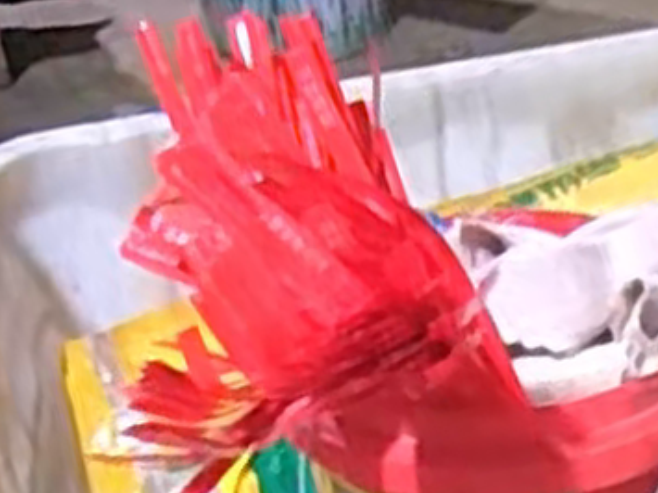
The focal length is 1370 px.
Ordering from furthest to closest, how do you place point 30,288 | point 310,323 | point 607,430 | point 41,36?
point 41,36, point 30,288, point 607,430, point 310,323

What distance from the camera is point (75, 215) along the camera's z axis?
0.871 meters

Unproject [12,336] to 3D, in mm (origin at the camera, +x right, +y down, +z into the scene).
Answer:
(-189, 54, 818)

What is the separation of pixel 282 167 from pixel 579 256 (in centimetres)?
15.6

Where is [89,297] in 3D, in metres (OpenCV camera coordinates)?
(-0.157, 0.034, 0.904)

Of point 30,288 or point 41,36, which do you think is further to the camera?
point 41,36

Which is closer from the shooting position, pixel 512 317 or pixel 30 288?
pixel 512 317

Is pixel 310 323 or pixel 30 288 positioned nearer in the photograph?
pixel 310 323

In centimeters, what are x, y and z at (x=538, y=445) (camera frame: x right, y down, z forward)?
(8.2, 7.8, 53.3)

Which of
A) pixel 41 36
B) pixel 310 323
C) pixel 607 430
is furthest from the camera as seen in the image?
pixel 41 36

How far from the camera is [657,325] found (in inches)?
21.73

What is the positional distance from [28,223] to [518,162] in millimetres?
327

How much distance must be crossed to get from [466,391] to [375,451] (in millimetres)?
46

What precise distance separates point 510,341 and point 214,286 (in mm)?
155

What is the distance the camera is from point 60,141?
856 mm

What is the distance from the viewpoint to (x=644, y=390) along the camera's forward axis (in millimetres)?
539

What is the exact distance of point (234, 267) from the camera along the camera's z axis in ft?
1.519

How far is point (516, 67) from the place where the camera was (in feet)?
2.945

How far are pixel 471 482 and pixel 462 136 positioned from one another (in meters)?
0.408

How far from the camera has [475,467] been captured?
0.543m

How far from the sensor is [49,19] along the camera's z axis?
1.977 meters

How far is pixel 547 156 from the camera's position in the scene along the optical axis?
93.1 cm

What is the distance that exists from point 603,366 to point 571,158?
1.325 ft
